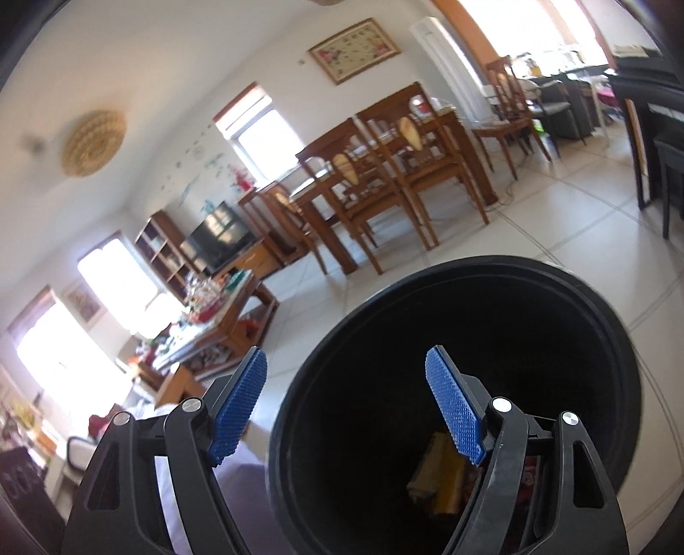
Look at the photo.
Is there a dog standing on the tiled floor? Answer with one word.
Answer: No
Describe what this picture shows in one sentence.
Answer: A tilted view from a gripper with blue-padded fingers shows a round black container with some items inside, in a bright home with a tiled floor, wooden dining furniture and a television.
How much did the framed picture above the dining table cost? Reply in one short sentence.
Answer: I can't tell its price from the photo.
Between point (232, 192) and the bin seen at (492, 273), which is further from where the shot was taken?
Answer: point (232, 192)
